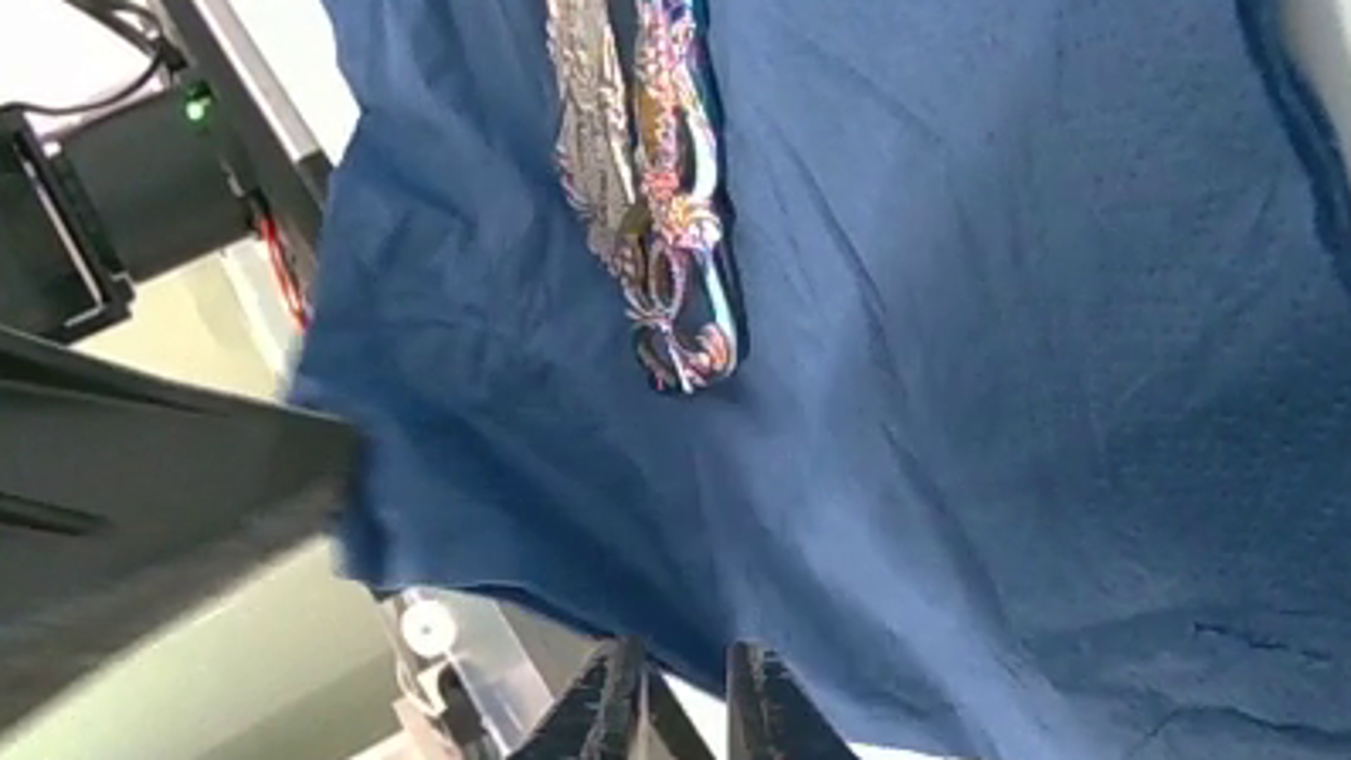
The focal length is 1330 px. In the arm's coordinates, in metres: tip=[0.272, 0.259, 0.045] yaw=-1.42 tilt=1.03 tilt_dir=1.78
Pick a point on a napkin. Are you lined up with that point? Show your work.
Napkin: at (955, 195)
Going straight down, the gripper lands at: (897, 544)
Error right in the picture: about -0.001 m
Error up in the picture: about 0.054 m
Picture right, in the arm's axes = (cos(yaw), sin(yaw)) = (cos(-1.42), sin(-1.42)) = (0.150, -0.989)
Picture up, in the arm's axes = (-sin(yaw), cos(yaw)) = (0.989, 0.150)
Move = error right * picture right + error up * picture up = -0.001 * (0.150, -0.989) + 0.054 * (0.989, 0.150) = (0.053, 0.009) m
Goal = tip + move = (0.272, 0.259) + (0.053, 0.009) = (0.325, 0.268) m
Length of the move = sqrt(0.053^2 + 0.009^2) = 0.054 m
Lined up (within 0.02 m)? 0.054 >= 0.02, so no
